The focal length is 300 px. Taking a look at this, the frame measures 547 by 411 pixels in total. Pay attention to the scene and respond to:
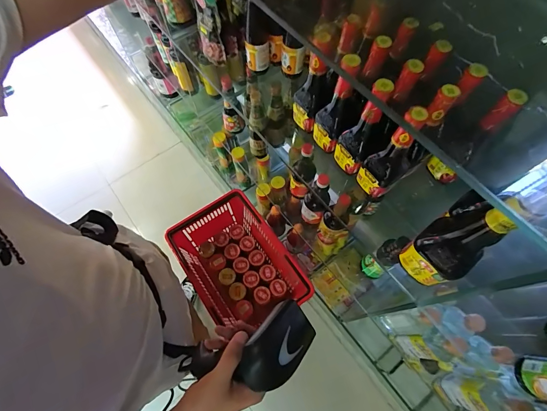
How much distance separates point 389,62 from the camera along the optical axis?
55.7cm

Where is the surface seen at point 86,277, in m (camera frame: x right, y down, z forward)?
(-0.224, 0.086, 0.358)

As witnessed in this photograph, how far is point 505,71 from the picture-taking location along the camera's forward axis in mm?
501

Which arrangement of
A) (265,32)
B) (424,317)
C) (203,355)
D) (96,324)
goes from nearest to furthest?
(96,324) < (203,355) < (424,317) < (265,32)

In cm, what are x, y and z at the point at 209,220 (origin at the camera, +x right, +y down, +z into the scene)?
(-25.4, 6.2, 119.8)

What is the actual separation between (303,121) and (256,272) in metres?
0.718

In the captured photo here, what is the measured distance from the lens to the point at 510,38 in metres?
0.465

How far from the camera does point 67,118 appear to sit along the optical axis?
213.5 centimetres

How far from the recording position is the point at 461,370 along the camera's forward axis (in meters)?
0.740

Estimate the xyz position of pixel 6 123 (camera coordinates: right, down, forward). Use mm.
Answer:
(-1857, -571, 2082)

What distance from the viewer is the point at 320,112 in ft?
1.991

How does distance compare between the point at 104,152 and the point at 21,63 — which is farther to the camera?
the point at 104,152

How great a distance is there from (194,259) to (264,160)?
0.485m

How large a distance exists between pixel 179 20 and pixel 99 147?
1.792 m

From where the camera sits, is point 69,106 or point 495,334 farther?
point 69,106

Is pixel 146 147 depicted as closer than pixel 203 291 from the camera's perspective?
No

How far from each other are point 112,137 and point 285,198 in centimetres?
175.0

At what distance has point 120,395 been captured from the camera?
0.355 metres

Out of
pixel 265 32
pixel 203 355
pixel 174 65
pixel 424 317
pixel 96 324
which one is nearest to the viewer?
pixel 96 324

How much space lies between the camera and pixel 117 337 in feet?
1.185

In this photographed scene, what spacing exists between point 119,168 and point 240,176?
4.770ft

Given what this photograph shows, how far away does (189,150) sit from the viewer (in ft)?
6.470

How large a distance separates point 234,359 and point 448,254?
0.339 metres
